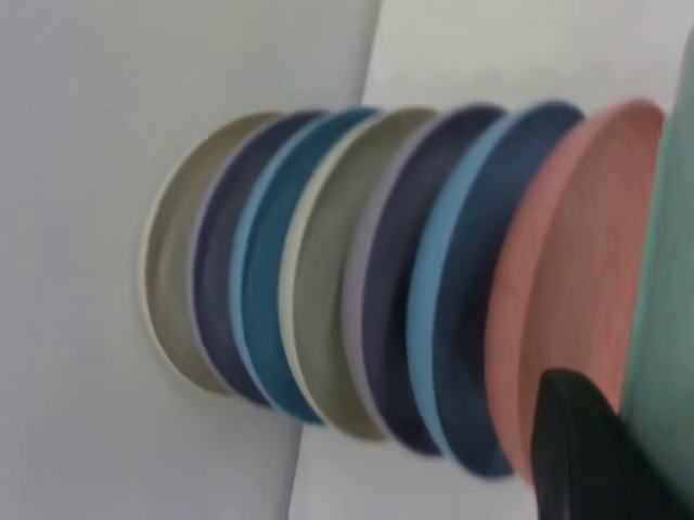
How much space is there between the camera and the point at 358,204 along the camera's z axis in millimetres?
324

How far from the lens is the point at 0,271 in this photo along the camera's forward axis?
0.334 m

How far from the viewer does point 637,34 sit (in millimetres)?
427
